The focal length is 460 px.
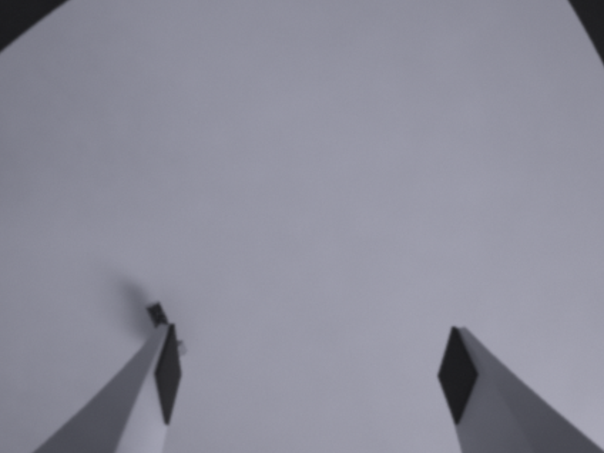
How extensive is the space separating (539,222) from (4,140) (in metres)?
0.225

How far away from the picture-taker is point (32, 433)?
0.149 meters

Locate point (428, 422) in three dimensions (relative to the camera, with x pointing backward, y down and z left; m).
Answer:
(-0.183, 0.086, -0.057)

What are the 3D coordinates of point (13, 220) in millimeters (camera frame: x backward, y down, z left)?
(-144, -3, 106)

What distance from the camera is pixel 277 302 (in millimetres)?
166

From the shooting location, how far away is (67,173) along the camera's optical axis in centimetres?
14.8

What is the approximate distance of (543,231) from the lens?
0.190 m

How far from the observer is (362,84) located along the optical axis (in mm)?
168

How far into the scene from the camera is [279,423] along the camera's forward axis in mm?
170

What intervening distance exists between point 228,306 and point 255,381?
3.1 centimetres

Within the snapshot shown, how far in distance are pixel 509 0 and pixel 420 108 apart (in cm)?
7.7

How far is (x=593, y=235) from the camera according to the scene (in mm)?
197

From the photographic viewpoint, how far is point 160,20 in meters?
0.151

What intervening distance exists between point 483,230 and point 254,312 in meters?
0.101
